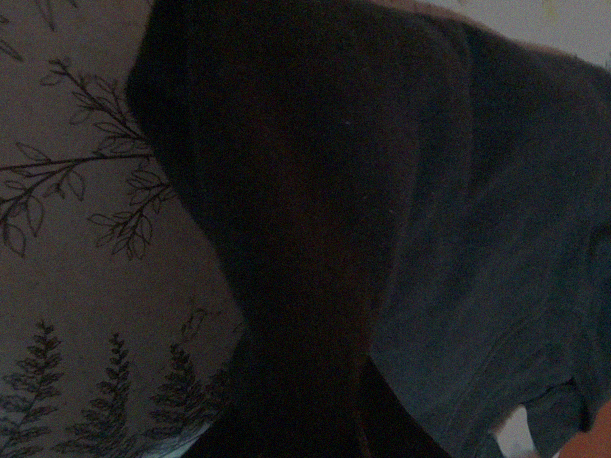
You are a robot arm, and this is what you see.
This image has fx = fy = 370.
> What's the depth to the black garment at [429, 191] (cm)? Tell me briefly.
About 10.7 cm.
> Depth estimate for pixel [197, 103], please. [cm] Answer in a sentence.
It's roughly 6.4 cm from the lens.
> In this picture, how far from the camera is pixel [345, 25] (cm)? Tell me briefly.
Approximately 7.8 cm.
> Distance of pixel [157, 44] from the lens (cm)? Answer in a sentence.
It's roughly 6.3 cm from the lens.
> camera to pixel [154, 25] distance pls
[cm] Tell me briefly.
6.3 cm, roughly.
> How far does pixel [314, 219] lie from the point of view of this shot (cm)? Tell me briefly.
7.5 cm or so.
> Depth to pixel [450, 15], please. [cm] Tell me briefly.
Estimated at 10.8 cm.
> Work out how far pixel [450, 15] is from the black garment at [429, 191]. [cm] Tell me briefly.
Approximately 5.2 cm.
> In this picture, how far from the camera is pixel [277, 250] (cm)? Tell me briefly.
Somewhere near 7.0 cm.
